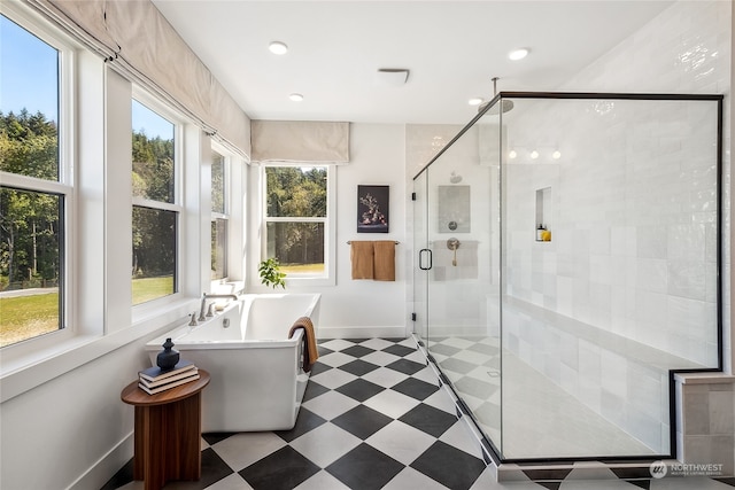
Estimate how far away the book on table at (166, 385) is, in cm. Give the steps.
Endpoints: (138, 387), (200, 375)
Physical size ≈ 29.6 cm
Apparent size = √((200 − 138)² + (387 − 375)²) = 63 px
Focal length ≈ 310 px
Distance from the camera = focal length × physical size ÷ apparent size = 310 × 29.6 ÷ 63 = 145.7 cm
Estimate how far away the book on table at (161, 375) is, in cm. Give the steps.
Endpoints: (139, 377), (193, 363)
Physical size ≈ 26.7 cm
Apparent size = √((193 − 139)² + (377 − 363)²) = 56 px
Distance from the camera = focal length × physical size ÷ apparent size = 310 × 26.7 ÷ 56 = 147.8 cm
